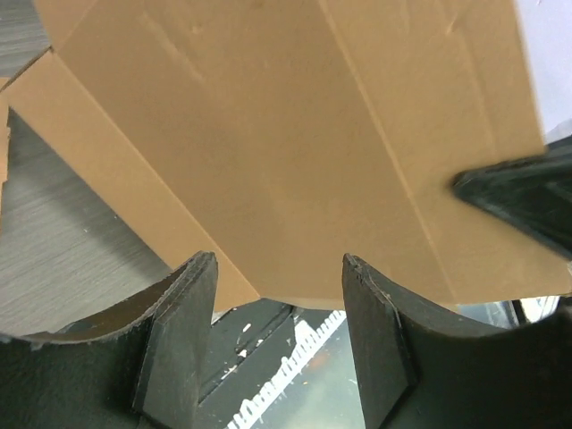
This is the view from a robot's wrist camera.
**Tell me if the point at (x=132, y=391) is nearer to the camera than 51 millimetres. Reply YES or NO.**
NO

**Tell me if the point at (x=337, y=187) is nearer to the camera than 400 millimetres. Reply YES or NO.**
YES

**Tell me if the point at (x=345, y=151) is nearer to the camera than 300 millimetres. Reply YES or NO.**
YES

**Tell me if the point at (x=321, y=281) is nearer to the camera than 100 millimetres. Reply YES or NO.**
NO

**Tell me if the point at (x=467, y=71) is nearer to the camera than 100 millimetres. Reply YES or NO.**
NO

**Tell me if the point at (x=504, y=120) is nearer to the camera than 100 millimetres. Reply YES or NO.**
NO

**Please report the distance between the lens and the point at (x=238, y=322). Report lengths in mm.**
454 millimetres

